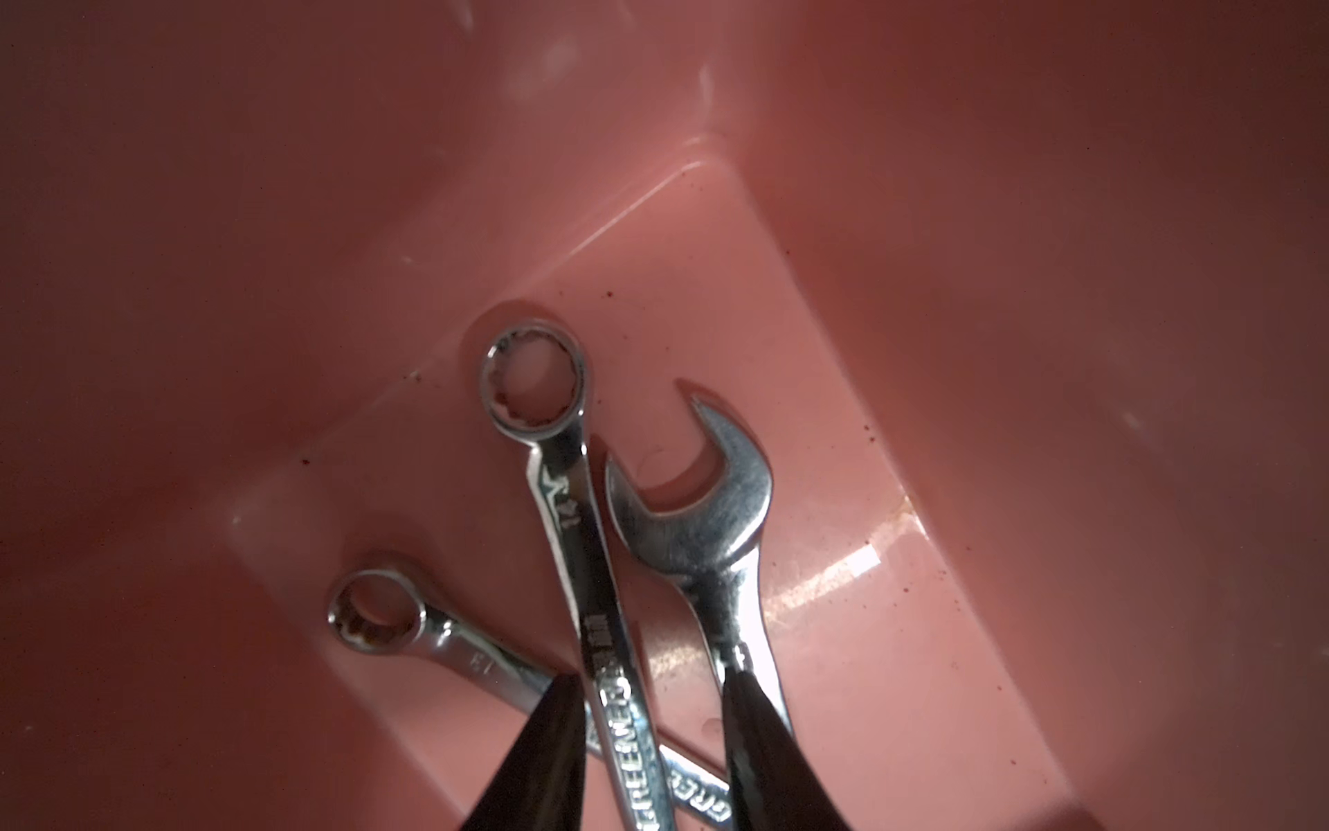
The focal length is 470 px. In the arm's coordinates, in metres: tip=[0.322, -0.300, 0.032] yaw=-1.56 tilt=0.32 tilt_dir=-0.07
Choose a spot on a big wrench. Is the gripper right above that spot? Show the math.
Big wrench: at (698, 543)
Going straight down, the gripper lands at: (657, 662)
Offset right in the picture ≈ 0.009 m
Offset up in the picture ≈ 0.027 m
Picture right, in the arm's axes = (cos(yaw), sin(yaw)) = (cos(-1.56), sin(-1.56)) = (0.011, -1.000)
Picture up, in the arm's axes = (-sin(yaw), cos(yaw)) = (1.000, 0.011)
Move = offset right × picture right + offset up × picture up = 0.009 × (0.011, -1.000) + 0.027 × (1.000, 0.011) = (0.027, -0.009) m
New position = tip + move = (0.322, -0.300) + (0.027, -0.009) = (0.349, -0.309) m
Length of the move = √(0.027² + (-0.009)²) = 0.028 m
Lined up (within 0.02 m)? 0.028 ≥ 0.02, so no
